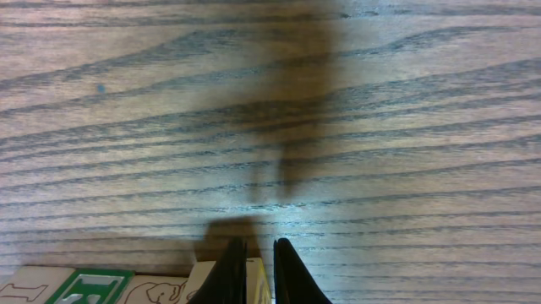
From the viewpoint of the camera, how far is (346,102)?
9.3 centimetres

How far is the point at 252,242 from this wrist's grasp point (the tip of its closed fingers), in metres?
0.025

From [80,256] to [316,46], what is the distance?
141 mm

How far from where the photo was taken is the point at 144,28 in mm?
89

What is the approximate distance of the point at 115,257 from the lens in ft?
0.423

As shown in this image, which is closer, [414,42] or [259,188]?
[414,42]

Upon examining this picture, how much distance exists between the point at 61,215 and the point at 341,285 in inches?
5.10

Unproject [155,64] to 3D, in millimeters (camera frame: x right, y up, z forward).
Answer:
(-38, 29, 93)

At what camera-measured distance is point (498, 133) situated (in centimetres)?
9.2

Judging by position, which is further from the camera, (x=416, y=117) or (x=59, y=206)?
(x=59, y=206)

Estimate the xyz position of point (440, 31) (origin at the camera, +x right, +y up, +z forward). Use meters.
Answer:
(0.052, 0.036, 0.082)

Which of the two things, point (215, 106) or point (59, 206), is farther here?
point (59, 206)

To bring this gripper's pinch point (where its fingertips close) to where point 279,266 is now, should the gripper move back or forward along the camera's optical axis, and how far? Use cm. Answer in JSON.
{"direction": "back", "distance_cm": 1.8}

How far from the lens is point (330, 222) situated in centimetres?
11.1

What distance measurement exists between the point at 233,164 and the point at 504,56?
9.5 centimetres

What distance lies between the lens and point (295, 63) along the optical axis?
3.51 inches

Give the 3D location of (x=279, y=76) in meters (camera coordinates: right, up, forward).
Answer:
(0.004, 0.025, 0.091)

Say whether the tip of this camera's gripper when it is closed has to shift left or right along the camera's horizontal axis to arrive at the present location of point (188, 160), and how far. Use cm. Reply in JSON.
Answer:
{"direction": "left", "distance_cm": 3.0}

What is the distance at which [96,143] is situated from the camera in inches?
4.18

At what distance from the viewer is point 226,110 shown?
9.7 centimetres

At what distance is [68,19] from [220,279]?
0.311 feet

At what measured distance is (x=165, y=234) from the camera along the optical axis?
0.121 m

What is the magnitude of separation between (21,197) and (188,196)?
0.250 ft

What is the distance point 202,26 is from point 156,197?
0.227 ft

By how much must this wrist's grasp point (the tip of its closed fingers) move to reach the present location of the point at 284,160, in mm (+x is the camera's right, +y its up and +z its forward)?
(6, 31, 8)
